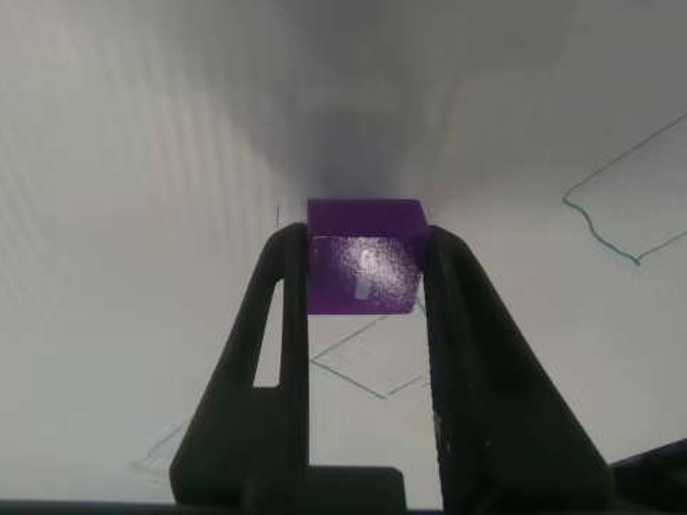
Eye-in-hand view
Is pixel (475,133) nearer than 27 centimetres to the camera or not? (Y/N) Y
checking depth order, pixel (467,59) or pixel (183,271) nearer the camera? pixel (467,59)
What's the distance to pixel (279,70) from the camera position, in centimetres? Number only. 11.5
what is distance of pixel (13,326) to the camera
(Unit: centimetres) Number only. 16.3
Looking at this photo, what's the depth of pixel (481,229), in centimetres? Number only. 15.3
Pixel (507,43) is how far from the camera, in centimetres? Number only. 11.6
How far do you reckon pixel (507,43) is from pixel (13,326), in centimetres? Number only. 18.4
